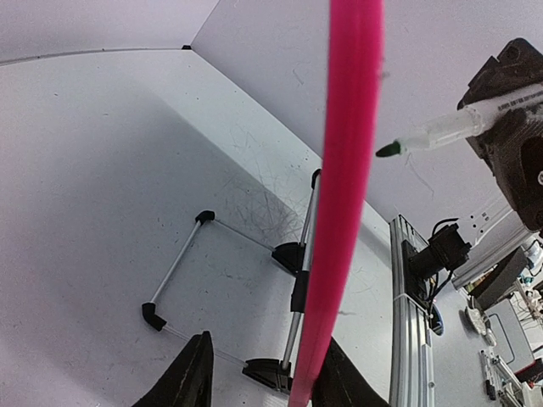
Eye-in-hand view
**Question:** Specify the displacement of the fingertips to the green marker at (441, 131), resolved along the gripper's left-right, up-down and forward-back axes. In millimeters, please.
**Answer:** right by 49 / up by 74 / forward by 9

